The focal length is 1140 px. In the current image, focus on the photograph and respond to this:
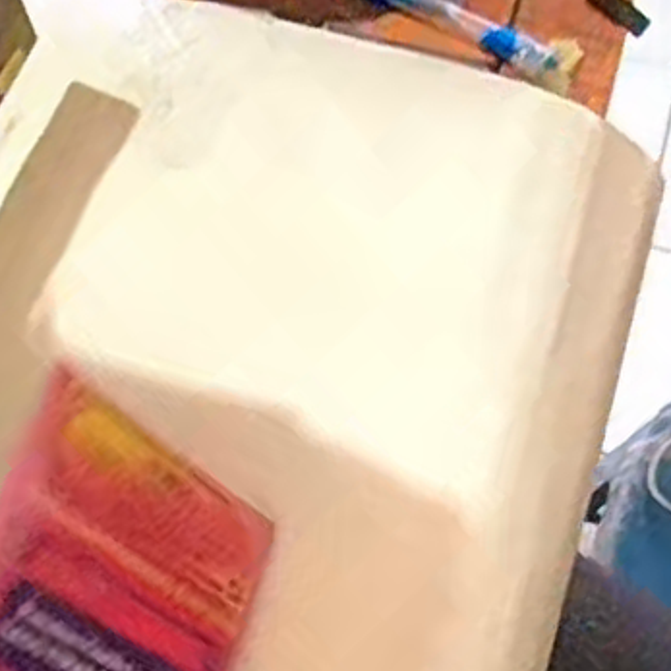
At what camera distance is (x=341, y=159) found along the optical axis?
0.487 metres

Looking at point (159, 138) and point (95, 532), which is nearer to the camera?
point (95, 532)

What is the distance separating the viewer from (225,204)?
1.582ft

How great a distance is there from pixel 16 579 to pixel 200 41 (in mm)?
280

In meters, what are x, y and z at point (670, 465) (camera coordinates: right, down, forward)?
(0.230, 0.089, 0.778)

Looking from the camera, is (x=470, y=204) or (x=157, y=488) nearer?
(x=157, y=488)

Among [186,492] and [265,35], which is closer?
[186,492]

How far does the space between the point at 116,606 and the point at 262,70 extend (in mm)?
259

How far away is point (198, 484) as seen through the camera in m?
0.372

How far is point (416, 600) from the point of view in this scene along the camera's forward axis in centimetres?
38.1

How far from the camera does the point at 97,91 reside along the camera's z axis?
0.501m

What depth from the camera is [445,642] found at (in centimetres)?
37.6

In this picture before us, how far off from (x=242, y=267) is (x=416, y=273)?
0.235 feet

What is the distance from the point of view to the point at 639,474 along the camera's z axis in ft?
2.578

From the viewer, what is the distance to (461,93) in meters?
0.495

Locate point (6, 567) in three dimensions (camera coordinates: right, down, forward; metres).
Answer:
(-0.092, 0.065, 0.310)

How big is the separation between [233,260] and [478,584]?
17.3 centimetres

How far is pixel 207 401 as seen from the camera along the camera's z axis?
42.5 centimetres

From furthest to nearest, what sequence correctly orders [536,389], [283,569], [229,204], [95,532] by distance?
[229,204]
[536,389]
[283,569]
[95,532]

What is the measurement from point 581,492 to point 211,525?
0.468 feet

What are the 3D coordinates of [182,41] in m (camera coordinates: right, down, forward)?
(-0.067, -0.126, 0.510)

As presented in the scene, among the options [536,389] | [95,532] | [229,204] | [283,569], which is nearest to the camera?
[95,532]

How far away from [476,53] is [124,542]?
280 millimetres
